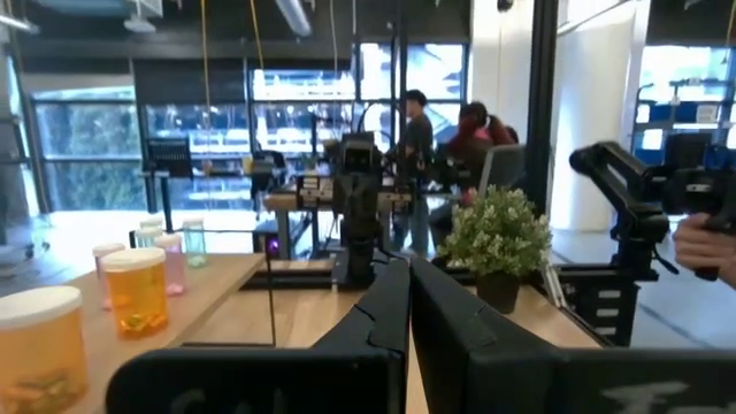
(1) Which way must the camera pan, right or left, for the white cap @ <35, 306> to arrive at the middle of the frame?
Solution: Left.
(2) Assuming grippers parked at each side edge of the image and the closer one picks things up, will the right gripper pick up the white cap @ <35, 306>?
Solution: No.
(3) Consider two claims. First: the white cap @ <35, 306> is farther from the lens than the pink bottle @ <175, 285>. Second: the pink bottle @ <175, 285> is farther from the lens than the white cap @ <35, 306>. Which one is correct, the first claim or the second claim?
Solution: The second claim.
